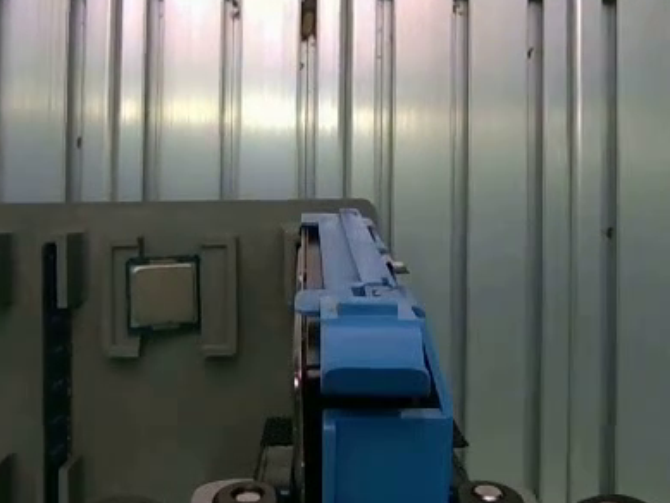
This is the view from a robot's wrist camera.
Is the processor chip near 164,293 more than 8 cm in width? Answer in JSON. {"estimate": false}
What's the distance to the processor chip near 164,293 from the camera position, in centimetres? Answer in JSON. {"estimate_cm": 33.4}
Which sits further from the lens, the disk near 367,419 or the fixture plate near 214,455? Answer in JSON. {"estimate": "fixture plate"}
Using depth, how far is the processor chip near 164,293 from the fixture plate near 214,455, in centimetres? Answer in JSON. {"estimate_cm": 8.6}
